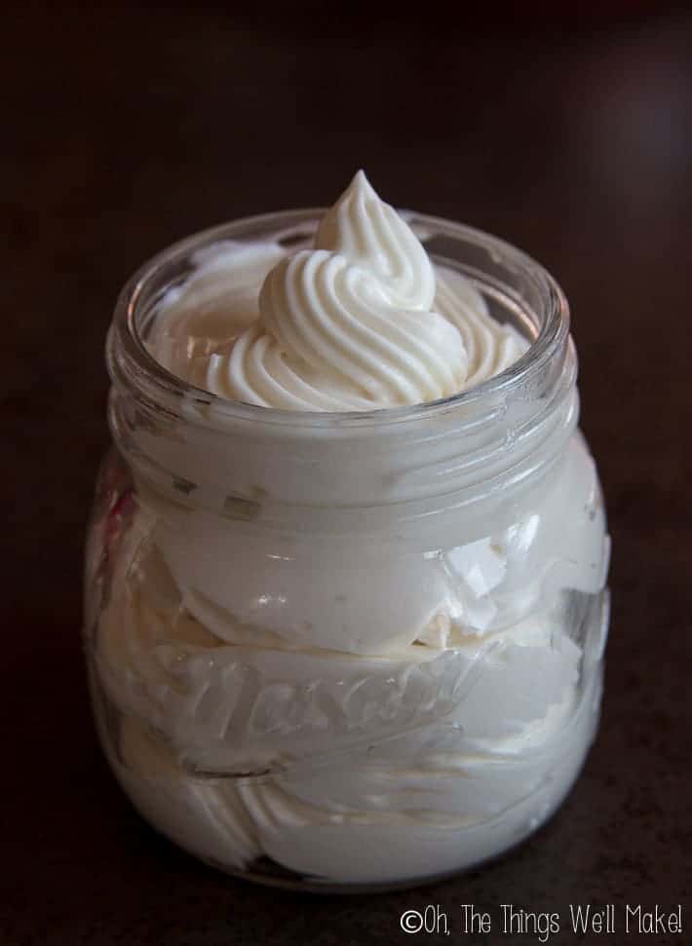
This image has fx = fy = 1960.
How wide is the white whipped cream swirl from the gripper's point of view?
=> Best guess: 37 millimetres.
Give your best guess for how wide the whipped body butter is.
=> Approximately 80 millimetres.
Give me the range from the camera to the whipped body butter.
=> Roughly 294 millimetres.
Along the viewing direction, how far away is the jar rim?
=> The jar rim sits about 295 millimetres away.
What does the jar rim measure lengthwise?
=> Somewhere around 72 millimetres.
